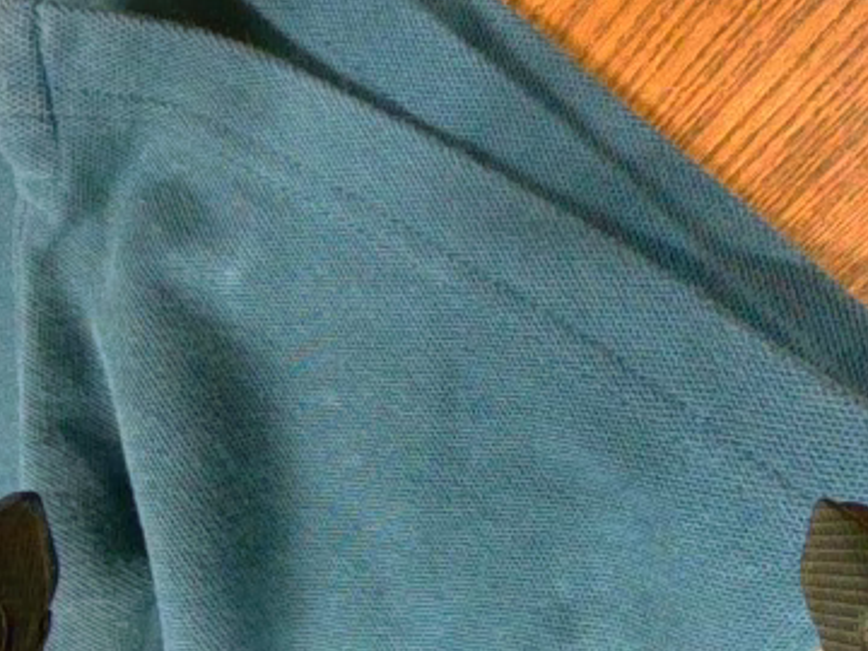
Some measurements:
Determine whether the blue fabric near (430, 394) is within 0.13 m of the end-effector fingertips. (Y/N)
Y
